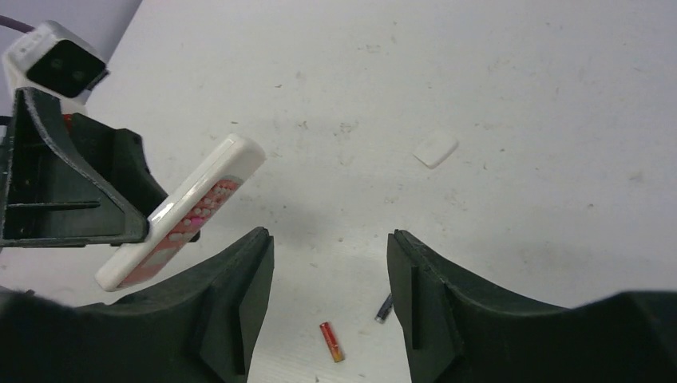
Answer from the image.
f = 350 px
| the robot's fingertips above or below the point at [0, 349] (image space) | Above. |
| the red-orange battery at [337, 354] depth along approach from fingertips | 0.022 metres. |
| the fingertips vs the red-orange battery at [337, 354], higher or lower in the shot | Higher. |
